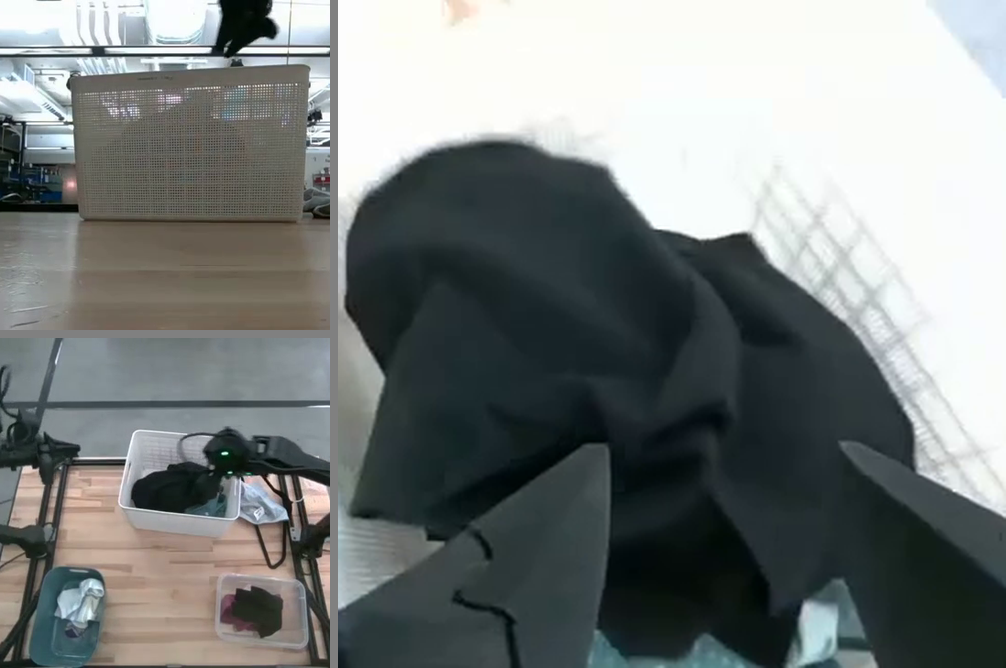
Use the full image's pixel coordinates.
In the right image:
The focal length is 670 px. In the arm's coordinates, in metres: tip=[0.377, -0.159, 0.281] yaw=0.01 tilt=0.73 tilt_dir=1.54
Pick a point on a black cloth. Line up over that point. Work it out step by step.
Black cloth: at (572, 351)
Spot straight below the gripper: (689, 550)
Gap right in the picture ≈ -0.038 m
Gap up in the picture ≈ 0.059 m
Picture right, in the arm's axes = (cos(yaw), sin(yaw)) = (cos(0.01), sin(0.01)) = (1.000, 0.010)
Picture up, in the arm's axes = (-sin(yaw), cos(yaw)) = (-0.010, 1.000)
Move = gap right × picture right + gap up × picture up = -0.038 × (1.000, 0.010) + 0.059 × (-0.010, 1.000) = (-0.039, 0.059) m
Goal = tip + move = (0.377, -0.159) + (-0.039, 0.059) = (0.338, -0.100) m
Length of the move = √((-0.039)² + 0.059²) = 0.071 m
Lined up to begin with (within 0.02 m)? 0.071 ≥ 0.02, so no
